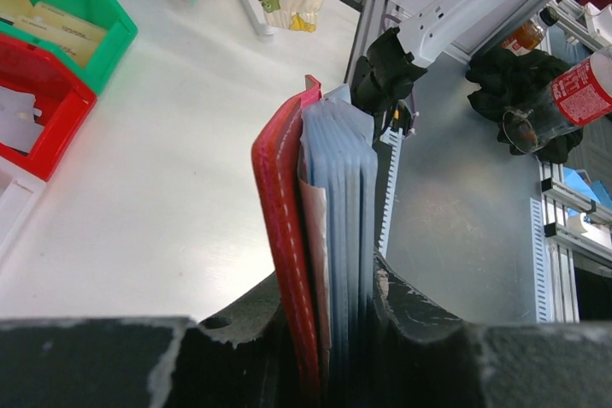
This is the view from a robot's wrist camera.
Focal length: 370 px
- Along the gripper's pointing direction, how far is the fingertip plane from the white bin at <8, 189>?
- 16.0 cm
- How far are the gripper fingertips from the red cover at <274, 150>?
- 9.0 cm
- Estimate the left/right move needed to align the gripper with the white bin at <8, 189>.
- left 32.1 cm
